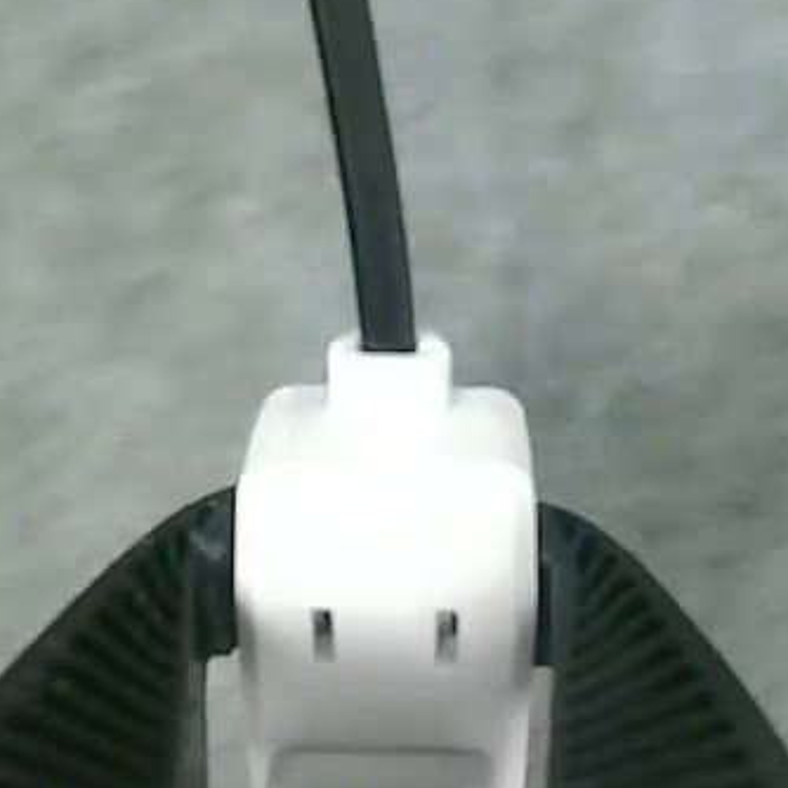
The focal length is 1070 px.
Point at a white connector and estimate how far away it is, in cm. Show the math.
Pixel: (385, 489)
Opposite edges: (239, 628), (534, 628)
Size in the image = 534 − 239 = 295 px
Actual size ≈ 3.1 cm
Distance from the camera = focal length × actual size ÷ size in the image = 1070 × 3.1 ÷ 295 = 11.2 cm
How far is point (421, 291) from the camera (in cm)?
20.7
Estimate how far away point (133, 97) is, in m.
0.185
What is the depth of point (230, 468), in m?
0.207
